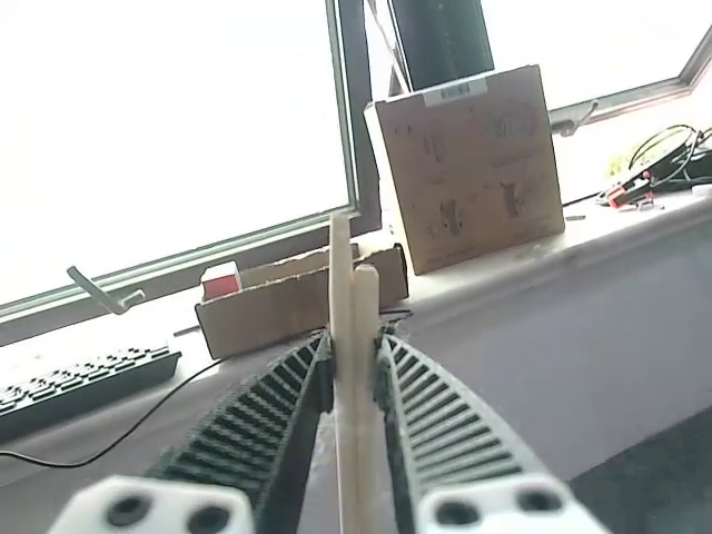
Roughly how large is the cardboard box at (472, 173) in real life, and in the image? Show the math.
Actual size ≈ 18.4 cm
Edges: (449, 84), (493, 251)
Size in the image = √((493 − 449)² + (251 − 84)²) = 173 px
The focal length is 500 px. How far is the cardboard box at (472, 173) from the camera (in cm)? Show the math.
Distance = focal length × actual size ÷ size in the image = 500 × 18.4 ÷ 173 = 53.2 cm
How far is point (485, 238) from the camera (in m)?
0.554
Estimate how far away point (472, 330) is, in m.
0.512
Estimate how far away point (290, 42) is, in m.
0.708
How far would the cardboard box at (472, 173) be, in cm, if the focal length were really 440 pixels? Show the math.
Distance = focal length × actual size ÷ size in the image = 440 × 18.4 ÷ 173 = 46.8 cm
